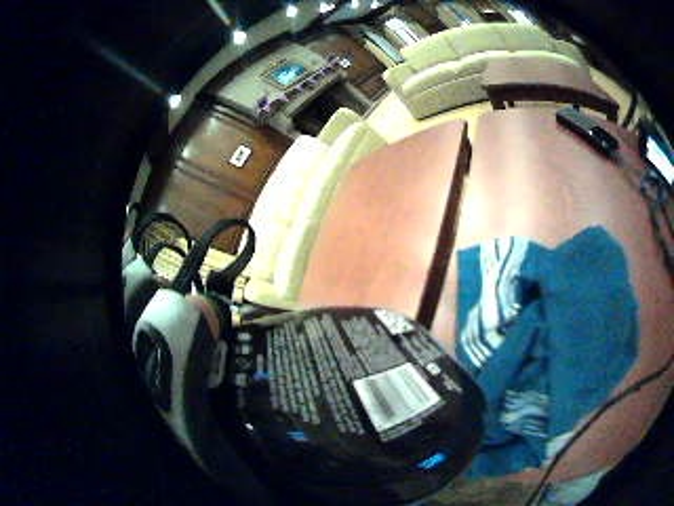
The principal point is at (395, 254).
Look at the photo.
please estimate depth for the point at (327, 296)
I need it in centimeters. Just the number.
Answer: 42.7
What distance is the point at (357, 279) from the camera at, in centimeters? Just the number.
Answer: 37.4
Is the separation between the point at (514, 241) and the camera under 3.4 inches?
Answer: no
